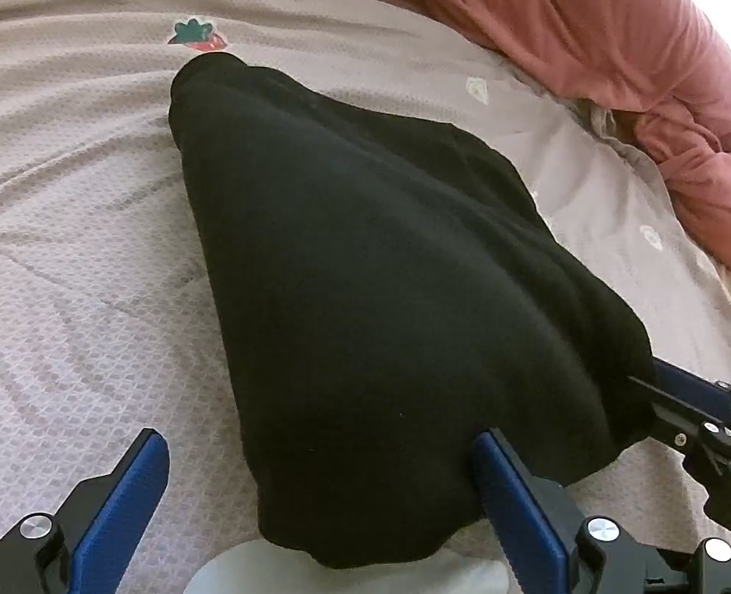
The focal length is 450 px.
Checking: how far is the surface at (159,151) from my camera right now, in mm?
I'd estimate 226 mm.
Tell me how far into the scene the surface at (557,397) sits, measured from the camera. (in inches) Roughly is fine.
Depth: 6 in.
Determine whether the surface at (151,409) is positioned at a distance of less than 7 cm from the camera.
no
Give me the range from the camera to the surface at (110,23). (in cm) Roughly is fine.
Roughly 29 cm from the viewpoint.
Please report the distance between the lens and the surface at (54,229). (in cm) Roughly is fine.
17 cm, roughly.
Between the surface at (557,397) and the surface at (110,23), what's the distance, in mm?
I'd say 408 mm.
